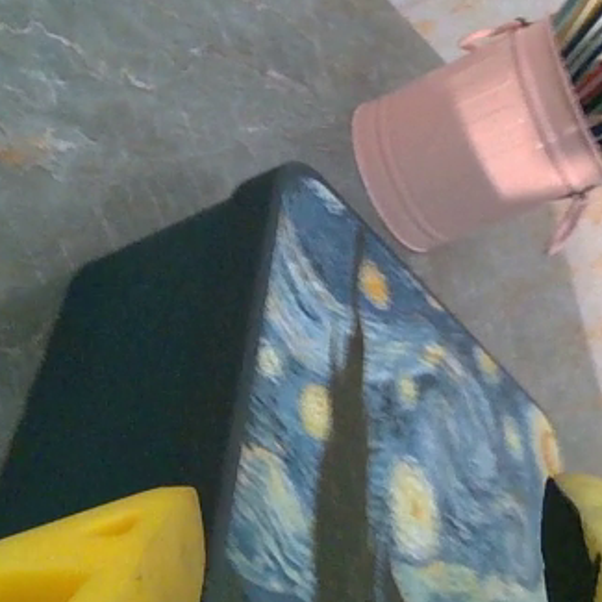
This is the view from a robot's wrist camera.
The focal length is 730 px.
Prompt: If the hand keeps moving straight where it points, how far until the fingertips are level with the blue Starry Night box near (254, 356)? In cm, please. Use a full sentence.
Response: Counting only the direction the gripper points, the blue Starry Night box near (254, 356) is ahead of the jaw tips by 4.3 centimeters.

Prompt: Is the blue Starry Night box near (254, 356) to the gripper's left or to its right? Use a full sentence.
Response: For alignment with the blue Starry Night box near (254, 356), the direction of travel is left.

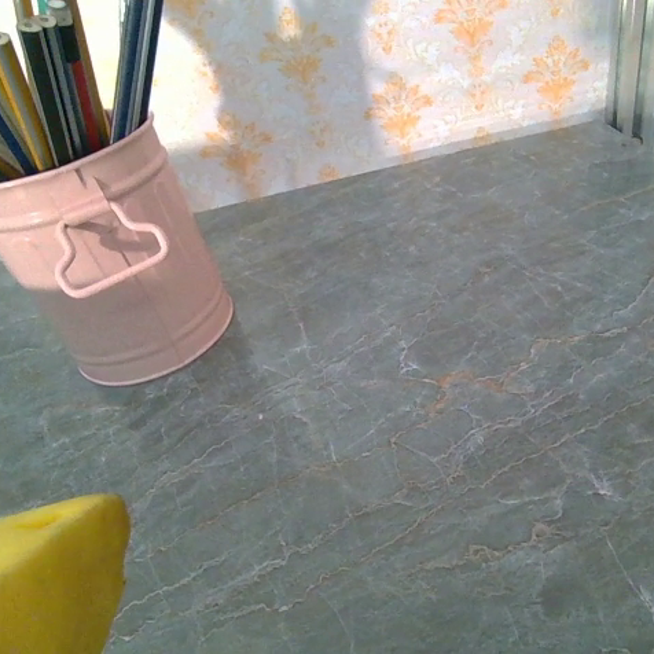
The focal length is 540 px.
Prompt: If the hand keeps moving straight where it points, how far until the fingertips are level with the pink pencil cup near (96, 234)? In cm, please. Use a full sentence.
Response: Counting only the direction the gripper points, the pink pencil cup near (96, 234) is ahead of the jaw tips by 15.7 centimeters.

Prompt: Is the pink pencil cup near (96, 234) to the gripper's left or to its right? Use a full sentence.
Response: For alignment with the pink pencil cup near (96, 234), the direction of travel is left.

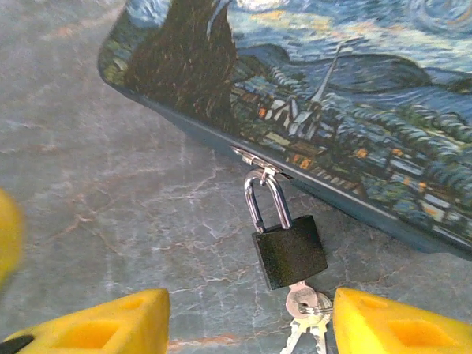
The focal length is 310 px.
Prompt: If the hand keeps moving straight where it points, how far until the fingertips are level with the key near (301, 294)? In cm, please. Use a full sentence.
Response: Counting only the direction the gripper points, the key near (301, 294) is ahead of the jaw tips by 4.6 centimeters.

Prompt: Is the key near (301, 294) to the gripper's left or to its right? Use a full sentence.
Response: For alignment with the key near (301, 294), the direction of travel is right.

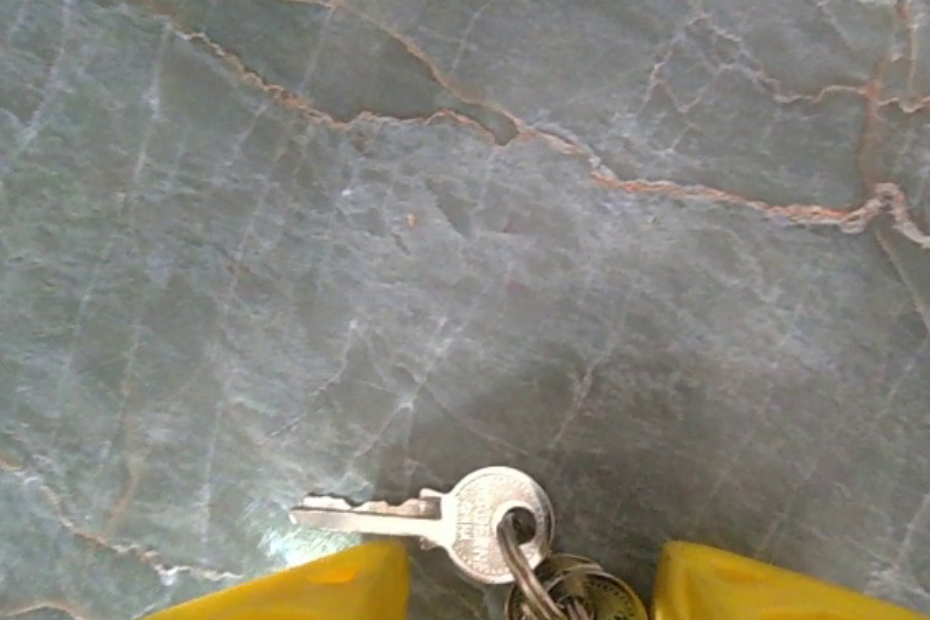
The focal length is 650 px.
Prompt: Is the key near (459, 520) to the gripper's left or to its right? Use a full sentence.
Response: For alignment with the key near (459, 520), the direction of travel is left.

